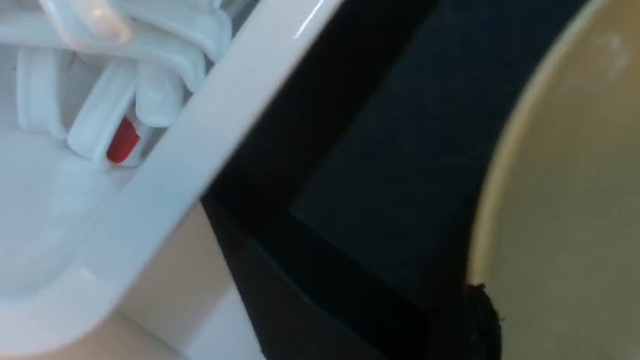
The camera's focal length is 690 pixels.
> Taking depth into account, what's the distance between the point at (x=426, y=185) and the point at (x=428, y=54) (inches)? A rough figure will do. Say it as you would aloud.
two inches
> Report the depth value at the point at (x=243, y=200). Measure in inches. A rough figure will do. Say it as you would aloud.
ten inches
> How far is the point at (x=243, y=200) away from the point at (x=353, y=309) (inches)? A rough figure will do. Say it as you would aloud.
two inches
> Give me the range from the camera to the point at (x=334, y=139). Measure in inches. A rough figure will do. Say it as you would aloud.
ten inches
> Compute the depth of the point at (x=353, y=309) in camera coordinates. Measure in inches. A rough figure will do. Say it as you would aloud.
nine inches
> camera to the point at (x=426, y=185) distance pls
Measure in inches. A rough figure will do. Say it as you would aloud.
ten inches
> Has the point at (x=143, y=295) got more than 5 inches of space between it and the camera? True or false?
true
